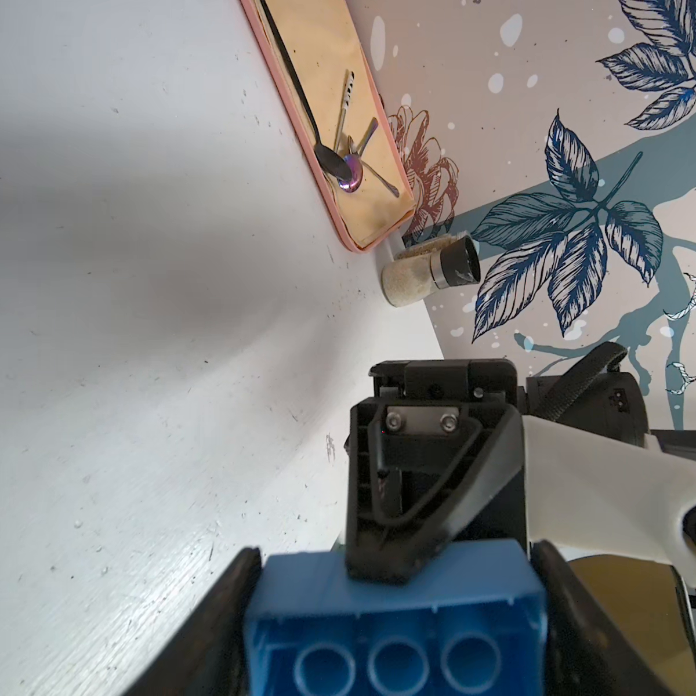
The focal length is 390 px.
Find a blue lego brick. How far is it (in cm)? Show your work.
Position in the image: (449, 634)
Opposite edges: (245, 617), (546, 617)
Apparent size = 546 − 245 = 301 px
True size ≈ 5.6 cm
Distance = focal length × true size ÷ apparent size = 390 × 5.6 ÷ 301 = 7.3 cm
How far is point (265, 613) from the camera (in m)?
0.07
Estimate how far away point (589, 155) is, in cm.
57.2
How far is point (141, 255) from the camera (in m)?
0.26
